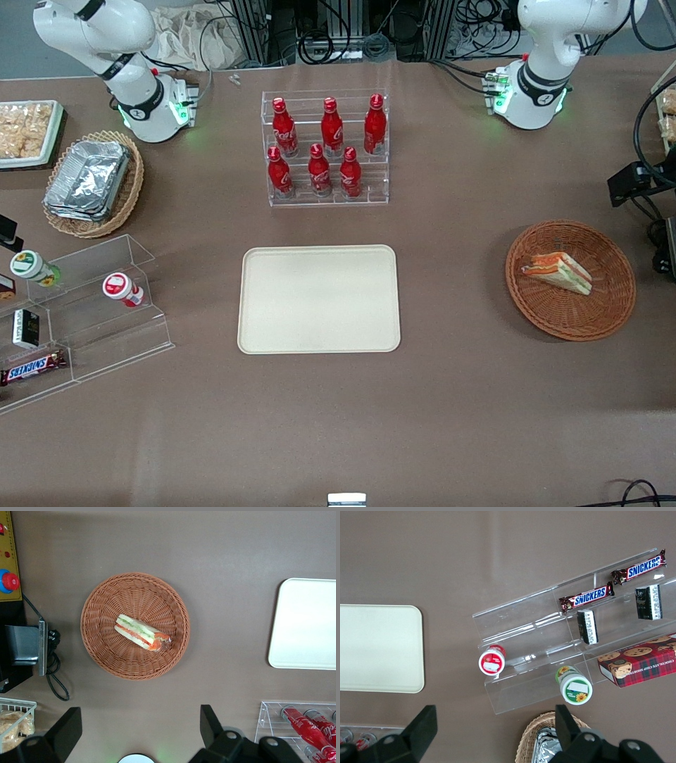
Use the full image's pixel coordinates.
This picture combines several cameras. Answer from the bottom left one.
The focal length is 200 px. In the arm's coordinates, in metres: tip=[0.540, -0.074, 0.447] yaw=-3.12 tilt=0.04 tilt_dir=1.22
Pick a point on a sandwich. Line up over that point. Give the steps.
Sandwich: pixel (140, 632)
Going straight down, the gripper lands at: (166, 627)
Error right in the picture ≈ -0.059 m
Error up in the picture ≈ 0.001 m
Picture right, in the arm's axes = (cos(yaw), sin(yaw)) = (cos(-3.12), sin(-3.12)) = (-1.000, -0.022)
Picture up, in the arm's axes = (-sin(yaw), cos(yaw)) = (0.022, -1.000)
Move = error right · picture right + error up · picture up = -0.059 · (-1.000, -0.022) + 0.001 · (0.022, -1.000) = (0.059, 0.000) m
Target = tip + move = (0.540, -0.074) + (0.059, 0.000) = (0.599, -0.074) m
Distance to move = √(0.059² + 0.000²) = 0.059 m
Lined up before moving (within 0.02 m)? 0.059 ≥ 0.02, so no
